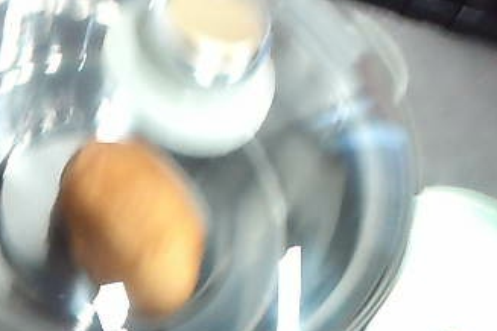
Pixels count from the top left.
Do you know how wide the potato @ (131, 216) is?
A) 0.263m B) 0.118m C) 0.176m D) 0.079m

D) 0.079m

